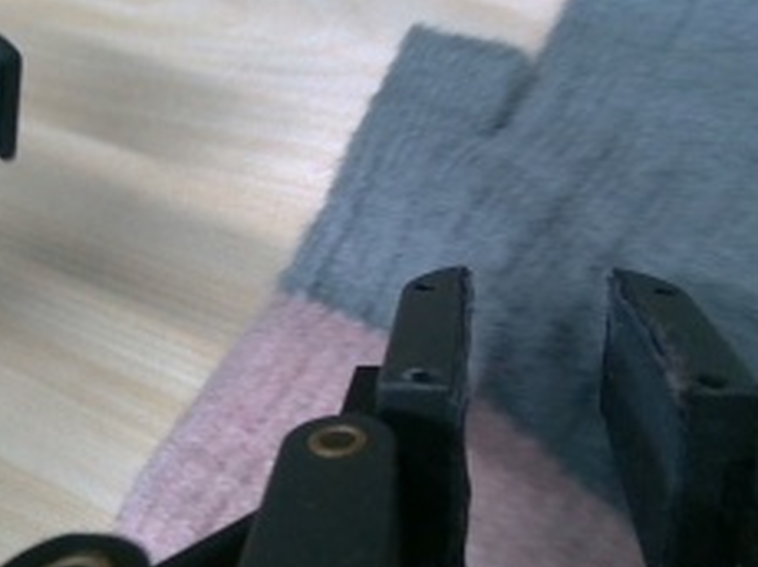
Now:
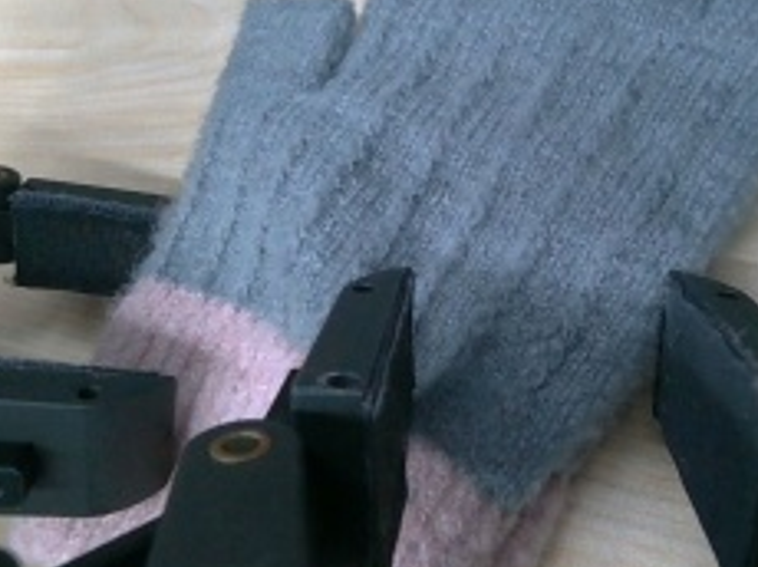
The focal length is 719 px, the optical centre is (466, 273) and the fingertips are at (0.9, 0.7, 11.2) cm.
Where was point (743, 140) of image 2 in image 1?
out of view
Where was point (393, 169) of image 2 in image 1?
[574, 235]
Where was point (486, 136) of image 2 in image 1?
[666, 225]
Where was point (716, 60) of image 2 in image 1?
out of view
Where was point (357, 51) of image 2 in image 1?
[533, 107]
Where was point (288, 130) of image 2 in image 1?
[463, 171]
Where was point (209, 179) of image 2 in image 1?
[366, 204]
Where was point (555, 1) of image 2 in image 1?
[736, 109]
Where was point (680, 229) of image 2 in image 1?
out of view
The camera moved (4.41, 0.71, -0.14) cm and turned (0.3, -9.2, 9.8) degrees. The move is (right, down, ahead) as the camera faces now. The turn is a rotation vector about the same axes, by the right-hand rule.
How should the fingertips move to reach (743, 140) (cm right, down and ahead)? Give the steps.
Same point in image 1: out of view, so can't triangulate
Depth ≈ 10.0 cm
Right of the camera = (x − centre x) × depth ÷ focal length = (743 − 466) × 10.0 ÷ 719 = 3.9 cm
Down from the camera = (y − centre y) × depth ÷ focal length = (140 − 273) × 10.0 ÷ 719 = -1.8 cm
Offset = (right, down, depth) − fingertips = (3.9, -1.8, 10.0) − (0.9, 0.7, 11.2) = (3.0, -2.5, -1.2) cm
Would closing now pinch that exact spot? no
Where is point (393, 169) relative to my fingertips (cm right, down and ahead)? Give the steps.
Same point in image 1: (574, 235)
Lens distortion: small
Corrected for the turn = (574, 235) rotated by (-0.3, 9.2, -9.8) degrees = (687, 209)
Shift in x = 687 − 393 = 294 px
Pixels from centre = 687 − 466 = 221 px
Depth = (focal length × move right − pixels from centre × move ahead) ÷ shift = (719 × 4.41 − 221 × (-0.14)) ÷ 294 = (3170.79 − (-30.94)) ÷ 294 = 3201.73 ÷ 294 = 10.9 cm
Right of the camera = (x − centre x) × depth ÷ focal length = (393 − 466) × 10.9 ÷ 719 = -1.1 cm
Down from the camera = (y − centre y) × depth ÷ focal length = (169 − 273) × 10.9 ÷ 719 = -1.6 cm
Offset = (right, down, depth) − fingertips = (-1.1, -1.6, 10.9) − (0.9, 0.7, 11.2) = (-2.0, -2.3, -0.3) cm
Would closing now pinch that exact spot? no
